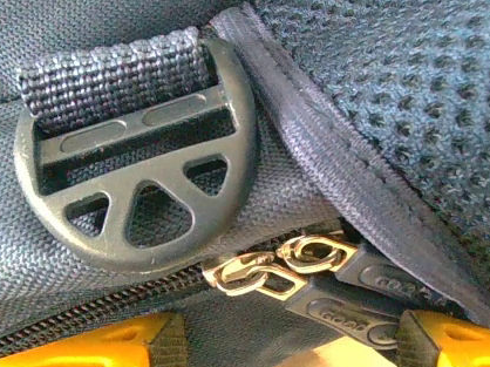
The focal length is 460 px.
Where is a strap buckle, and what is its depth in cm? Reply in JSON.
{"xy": [110, 251], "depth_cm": 6.8}
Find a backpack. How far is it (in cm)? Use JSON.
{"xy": [392, 93], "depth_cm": 7.5}
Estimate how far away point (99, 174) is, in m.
0.072
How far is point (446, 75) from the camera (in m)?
0.073
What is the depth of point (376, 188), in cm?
7.5
